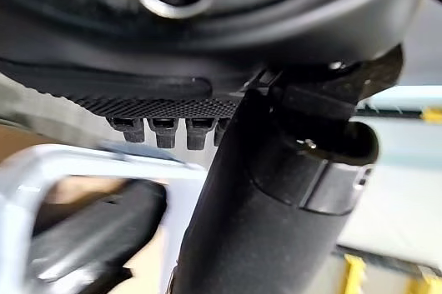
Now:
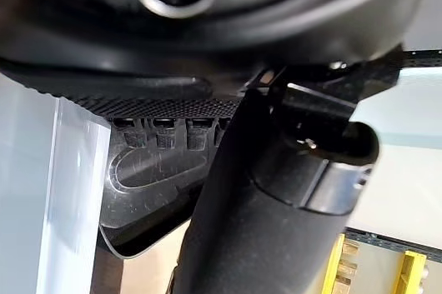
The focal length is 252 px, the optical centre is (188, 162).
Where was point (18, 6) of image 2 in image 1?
on the gripper
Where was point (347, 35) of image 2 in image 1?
on the gripper
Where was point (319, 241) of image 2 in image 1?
on the gripper
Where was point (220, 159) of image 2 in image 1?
on the gripper
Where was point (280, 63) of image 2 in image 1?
on the gripper
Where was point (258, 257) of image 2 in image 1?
on the gripper
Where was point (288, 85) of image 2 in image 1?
on the gripper
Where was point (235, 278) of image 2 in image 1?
on the gripper
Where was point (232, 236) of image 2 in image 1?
on the gripper
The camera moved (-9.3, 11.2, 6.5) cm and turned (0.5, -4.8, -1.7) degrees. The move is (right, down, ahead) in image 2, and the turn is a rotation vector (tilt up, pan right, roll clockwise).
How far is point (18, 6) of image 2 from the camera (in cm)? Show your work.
In image 1: it moves with the camera, so can't triangulate
Estimated depth ≈ 4.5 cm
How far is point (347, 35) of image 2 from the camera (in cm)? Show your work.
In image 1: it moves with the camera, so can't triangulate
Estimated depth ≈ 5.0 cm
